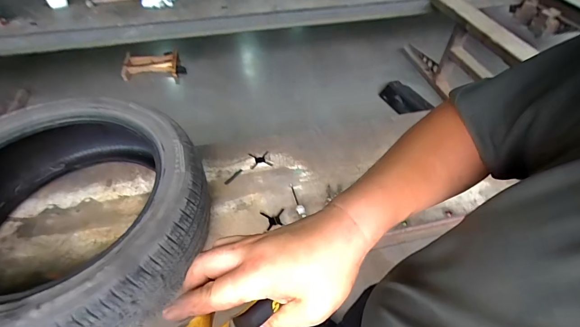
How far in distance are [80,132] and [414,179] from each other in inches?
49.02

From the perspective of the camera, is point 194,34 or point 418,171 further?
point 194,34

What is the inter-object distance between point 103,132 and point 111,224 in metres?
0.38

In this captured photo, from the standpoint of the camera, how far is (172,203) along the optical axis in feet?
2.43

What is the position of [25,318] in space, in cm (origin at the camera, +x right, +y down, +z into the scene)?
(-48.3, 28.3, 57.1)

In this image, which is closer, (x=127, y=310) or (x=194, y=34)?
(x=127, y=310)

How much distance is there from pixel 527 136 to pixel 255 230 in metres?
0.80

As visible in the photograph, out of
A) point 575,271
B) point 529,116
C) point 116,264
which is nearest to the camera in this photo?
point 575,271

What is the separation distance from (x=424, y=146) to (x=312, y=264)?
167 mm

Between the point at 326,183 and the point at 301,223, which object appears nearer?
the point at 301,223

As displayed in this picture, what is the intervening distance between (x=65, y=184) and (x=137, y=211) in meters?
0.32

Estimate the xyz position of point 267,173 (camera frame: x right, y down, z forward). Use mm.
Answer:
(-81, 34, 1108)

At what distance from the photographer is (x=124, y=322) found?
26.68 inches

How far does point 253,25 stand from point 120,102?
1441 millimetres

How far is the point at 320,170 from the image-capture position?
1.11 m

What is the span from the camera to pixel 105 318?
627 mm

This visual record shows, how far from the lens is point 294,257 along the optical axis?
245 millimetres

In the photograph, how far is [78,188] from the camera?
1.09 meters

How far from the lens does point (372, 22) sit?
2.45 m

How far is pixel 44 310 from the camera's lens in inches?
22.80

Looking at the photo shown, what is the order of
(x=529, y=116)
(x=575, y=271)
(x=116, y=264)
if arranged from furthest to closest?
(x=116, y=264) > (x=529, y=116) > (x=575, y=271)

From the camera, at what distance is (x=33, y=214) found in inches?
40.71

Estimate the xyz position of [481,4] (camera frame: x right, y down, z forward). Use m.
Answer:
(1.279, -1.057, 2.081)
